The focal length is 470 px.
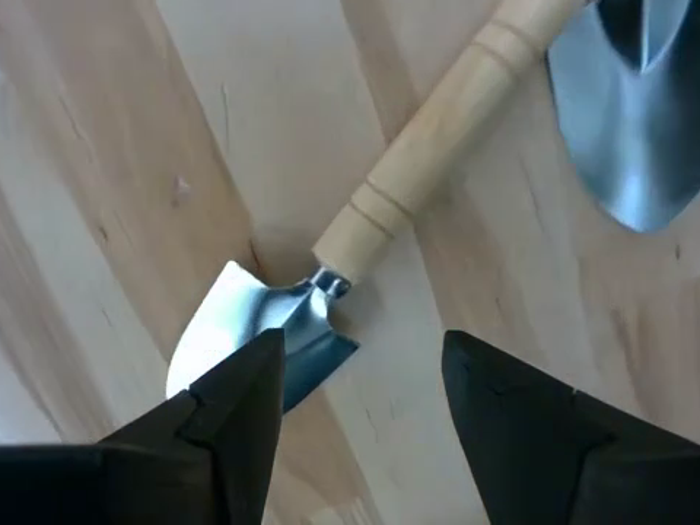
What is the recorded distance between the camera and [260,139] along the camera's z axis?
0.417ft

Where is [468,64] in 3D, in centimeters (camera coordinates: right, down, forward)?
(2.9, -4.9, 11.9)

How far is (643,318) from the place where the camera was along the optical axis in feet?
0.537

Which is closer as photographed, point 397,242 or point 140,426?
point 140,426

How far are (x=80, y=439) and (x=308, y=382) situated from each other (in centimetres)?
7.8

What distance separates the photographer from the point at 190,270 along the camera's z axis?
0.446 ft

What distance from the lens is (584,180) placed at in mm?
141

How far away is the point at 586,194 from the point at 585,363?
0.060 meters

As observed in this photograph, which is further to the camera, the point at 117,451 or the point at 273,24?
the point at 273,24

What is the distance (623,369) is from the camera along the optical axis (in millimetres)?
170

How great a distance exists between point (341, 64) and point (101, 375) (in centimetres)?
11.7

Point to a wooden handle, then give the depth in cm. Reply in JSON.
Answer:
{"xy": [436, 152], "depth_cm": 12.2}

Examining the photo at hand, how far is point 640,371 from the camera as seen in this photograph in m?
0.171

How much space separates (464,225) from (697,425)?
127 millimetres

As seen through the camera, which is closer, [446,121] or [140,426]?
[140,426]

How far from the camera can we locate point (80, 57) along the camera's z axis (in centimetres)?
11.4

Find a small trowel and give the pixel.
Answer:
[292, 328]

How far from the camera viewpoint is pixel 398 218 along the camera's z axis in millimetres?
126

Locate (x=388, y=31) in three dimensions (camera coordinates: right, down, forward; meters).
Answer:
(0.010, -0.060, 0.123)
